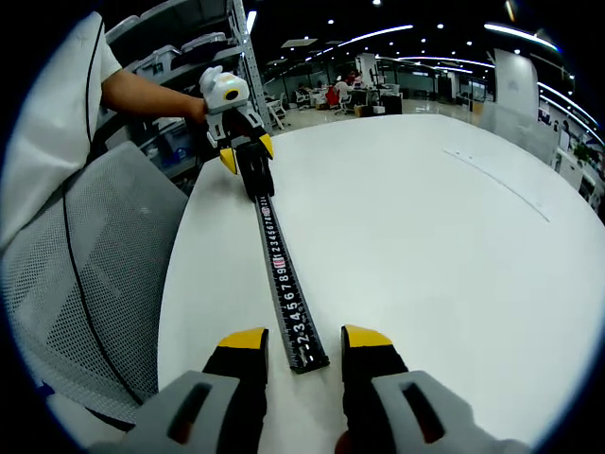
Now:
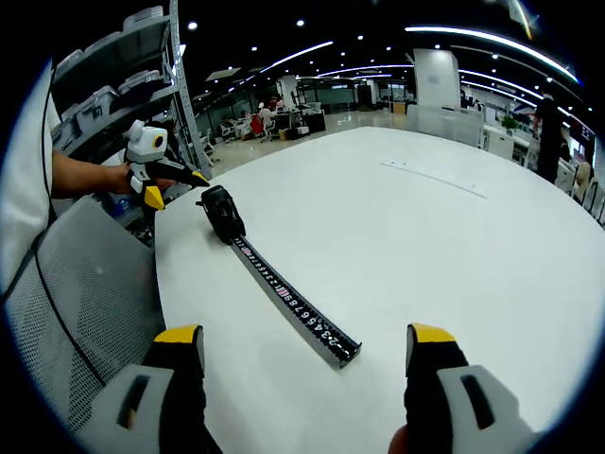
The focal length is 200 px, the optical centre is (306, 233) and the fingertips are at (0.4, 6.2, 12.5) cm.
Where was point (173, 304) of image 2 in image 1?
[183, 252]
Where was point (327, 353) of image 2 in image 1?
[289, 350]
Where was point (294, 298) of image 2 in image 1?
[287, 273]
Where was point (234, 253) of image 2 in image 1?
[255, 211]
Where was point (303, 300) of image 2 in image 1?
[295, 278]
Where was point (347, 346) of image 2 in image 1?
[315, 351]
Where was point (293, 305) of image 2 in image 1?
[281, 281]
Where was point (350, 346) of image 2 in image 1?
[315, 353]
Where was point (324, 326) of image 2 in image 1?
[302, 317]
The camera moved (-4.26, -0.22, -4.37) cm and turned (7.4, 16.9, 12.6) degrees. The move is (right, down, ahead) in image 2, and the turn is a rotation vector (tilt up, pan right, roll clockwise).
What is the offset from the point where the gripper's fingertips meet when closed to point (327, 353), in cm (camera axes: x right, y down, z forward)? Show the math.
In image 1: (289, 350)
Lens distortion: large, but it mostly cancels out here
Without the rotation = (289, 350) rotated by (-7.4, -16.9, -12.6) degrees = (256, 404)
Disparity in x = 256 - 327 = -71 px
Pixels from centre = 256 - 306 = -50 px
Depth = (focal length * move right - pixels from centre * move ahead) / disparity = (200 * (-4.26) - (-50) * (-4.37)) / (-71) = (-852 - 218.5) / (-71) = -1070.5 / (-71) = 15.1 cm
Right of the camera ~ 1.9 cm
Down from the camera ~ 10.4 cm
From the fingertips = (right, down, depth) - fingertips = (1.9, 10.4, 15.1) - (0.4, 6.2, 12.5) = (1.5, 4.2, 2.6) cm
Is that point where the fingertips would close? no
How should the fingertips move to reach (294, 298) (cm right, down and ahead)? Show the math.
In image 1: (287, 273)
Lens distortion: small
Without the rotation = (287, 273) rotated by (-7.4, -16.9, -12.6) degrees = (236, 315)
Disparity in x = 236 - 294 = -58 px
Pixels from centre = 236 - 306 = -70 px
Depth = (focal length * move right - pixels from centre * move ahead) / disparity = (200 * (-4.26) - (-70) * (-4.37)) / (-58) = (-852 - 305.9) / (-58) = -1157.9 / (-58) = 20.0 cm
Right of the camera ~ -1.2 cm
Down from the camera ~ 6.8 cm
From the fingertips = (right, down, depth) - fingertips = (-1.2, 6.8, 20.0) - (0.4, 6.2, 12.5) = (-1.6, 0.6, 7.5) cm
Is that point where the fingertips would close? no
